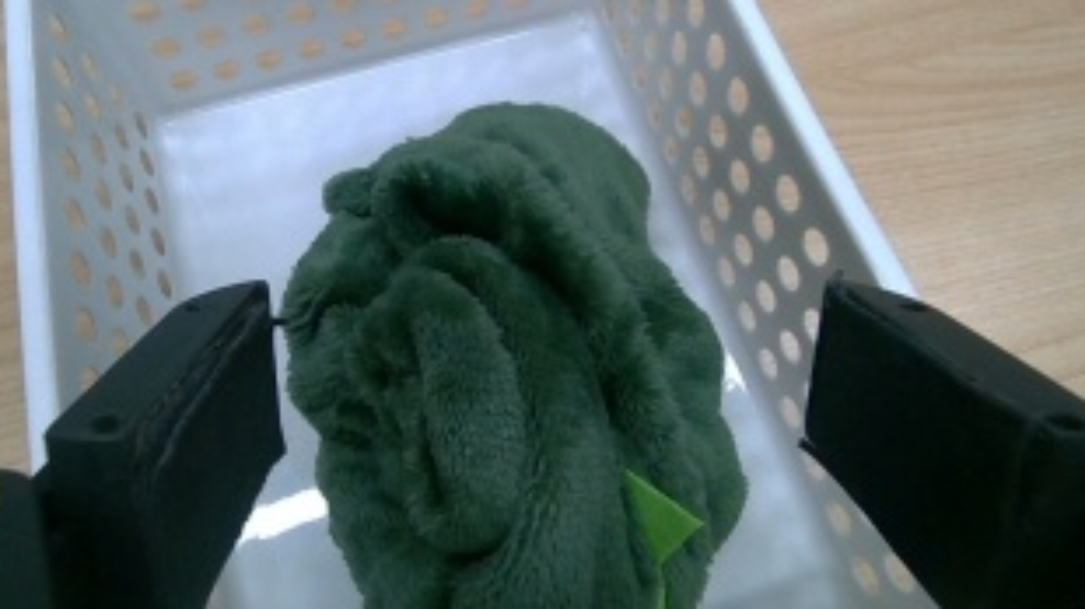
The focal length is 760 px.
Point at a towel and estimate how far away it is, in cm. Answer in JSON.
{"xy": [512, 390], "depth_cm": 12.3}
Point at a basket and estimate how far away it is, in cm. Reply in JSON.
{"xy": [754, 162], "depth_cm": 18.4}
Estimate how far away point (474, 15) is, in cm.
25.2
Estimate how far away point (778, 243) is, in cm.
18.3
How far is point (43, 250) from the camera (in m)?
0.15
